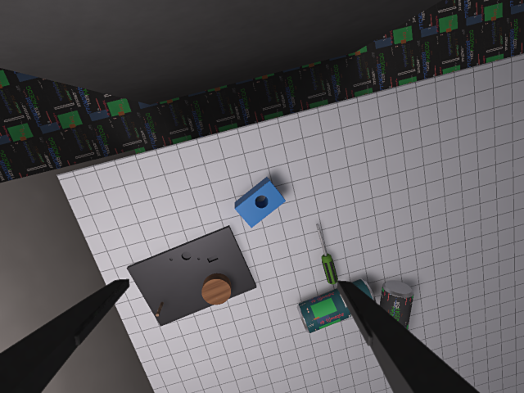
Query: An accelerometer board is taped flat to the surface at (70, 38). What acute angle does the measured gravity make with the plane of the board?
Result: approximately 0°
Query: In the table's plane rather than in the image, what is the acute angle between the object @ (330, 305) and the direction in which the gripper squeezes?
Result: approximately 22°
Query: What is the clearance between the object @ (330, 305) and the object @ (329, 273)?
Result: approximately 0.010 m
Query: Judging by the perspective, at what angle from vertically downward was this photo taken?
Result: approximately 15°
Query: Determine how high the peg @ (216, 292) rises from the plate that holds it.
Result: approximately 0.020 m
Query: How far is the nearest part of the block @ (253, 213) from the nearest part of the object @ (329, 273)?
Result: approximately 0.079 m
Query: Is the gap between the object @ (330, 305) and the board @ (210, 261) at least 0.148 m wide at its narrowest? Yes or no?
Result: no
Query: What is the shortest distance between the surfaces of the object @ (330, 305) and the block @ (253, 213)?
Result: approximately 0.179 m
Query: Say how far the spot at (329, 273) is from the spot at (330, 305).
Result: approximately 0.054 m
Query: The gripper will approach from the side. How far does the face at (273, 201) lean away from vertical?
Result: approximately 90°
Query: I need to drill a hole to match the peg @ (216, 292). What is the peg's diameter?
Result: approximately 0.050 m
